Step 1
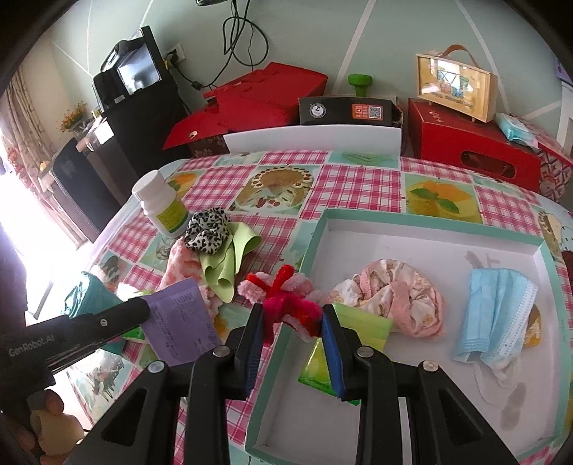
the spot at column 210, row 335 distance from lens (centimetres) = 15.9
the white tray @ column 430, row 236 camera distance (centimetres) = 20.1
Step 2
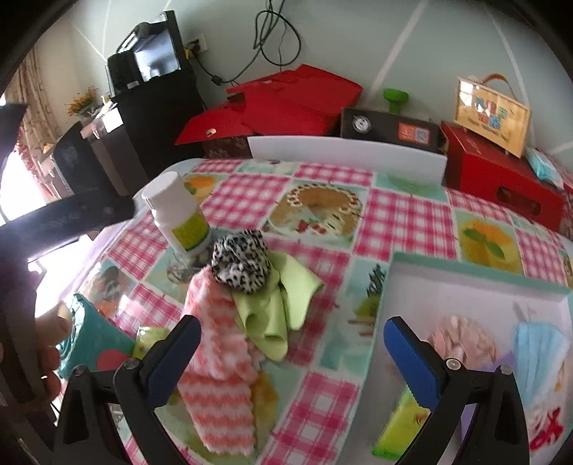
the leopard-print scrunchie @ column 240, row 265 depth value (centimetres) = 18.3
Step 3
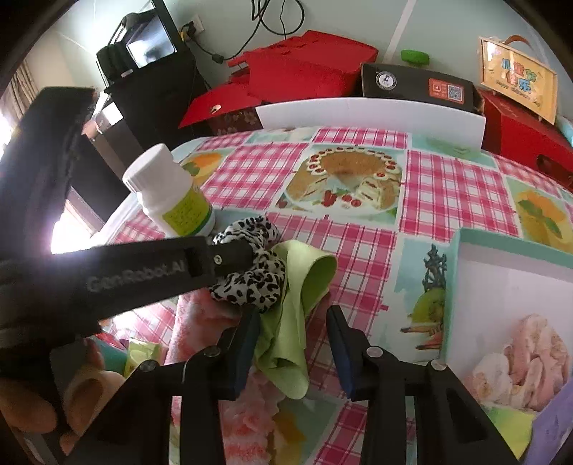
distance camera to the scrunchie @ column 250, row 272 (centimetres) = 12.9
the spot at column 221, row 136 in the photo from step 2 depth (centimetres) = 48.4
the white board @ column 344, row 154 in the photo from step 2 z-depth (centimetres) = 36.8
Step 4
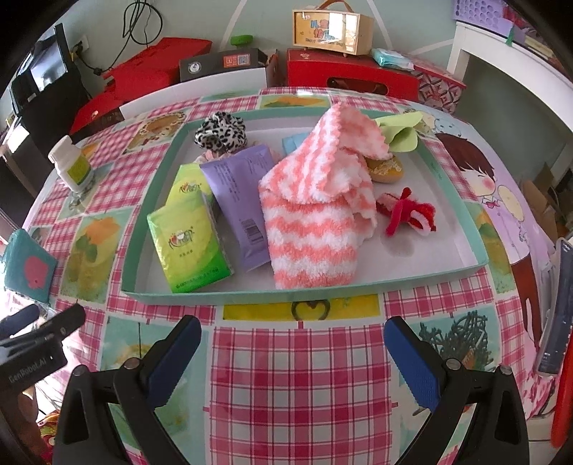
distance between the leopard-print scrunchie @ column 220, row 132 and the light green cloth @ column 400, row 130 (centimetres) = 17.0
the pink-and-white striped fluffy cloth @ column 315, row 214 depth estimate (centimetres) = 15.0
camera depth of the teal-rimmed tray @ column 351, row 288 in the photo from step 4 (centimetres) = 13.0
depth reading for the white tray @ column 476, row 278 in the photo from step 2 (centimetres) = 16.0
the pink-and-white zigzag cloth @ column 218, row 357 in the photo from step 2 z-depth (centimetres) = 14.0
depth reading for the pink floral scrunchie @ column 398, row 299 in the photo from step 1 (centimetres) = 15.0
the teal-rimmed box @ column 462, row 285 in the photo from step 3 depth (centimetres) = 11.3
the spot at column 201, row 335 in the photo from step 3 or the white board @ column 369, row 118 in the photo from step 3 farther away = white board @ column 369, row 118 in the photo from step 3
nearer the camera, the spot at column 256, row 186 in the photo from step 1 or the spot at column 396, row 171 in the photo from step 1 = spot at column 396, row 171 in the photo from step 1
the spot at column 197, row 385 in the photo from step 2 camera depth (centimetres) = 14.4
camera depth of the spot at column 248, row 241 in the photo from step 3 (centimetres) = 14.2
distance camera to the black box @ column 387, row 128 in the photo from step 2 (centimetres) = 31.0
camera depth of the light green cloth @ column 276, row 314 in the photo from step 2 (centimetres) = 16.6
